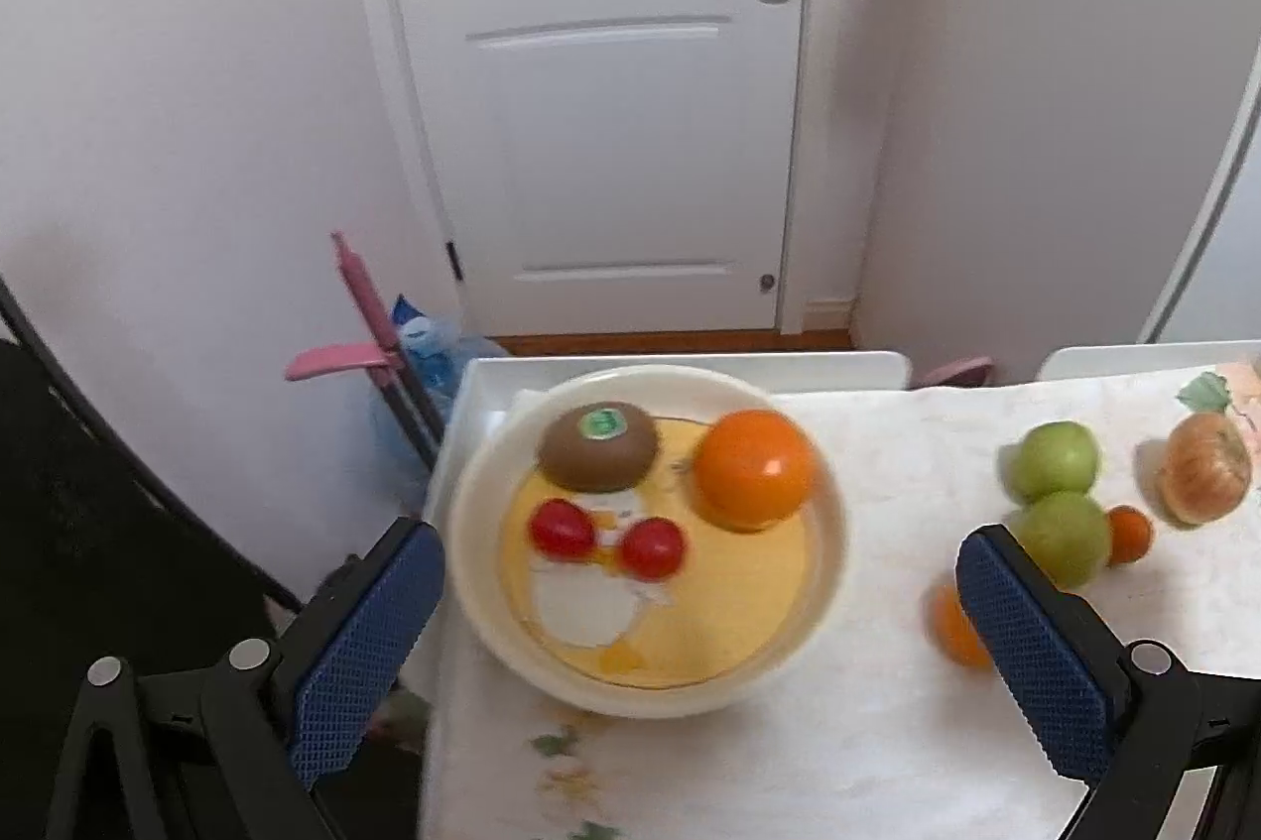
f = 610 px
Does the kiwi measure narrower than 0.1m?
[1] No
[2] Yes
2
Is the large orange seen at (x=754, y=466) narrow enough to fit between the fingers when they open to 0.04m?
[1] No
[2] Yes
1
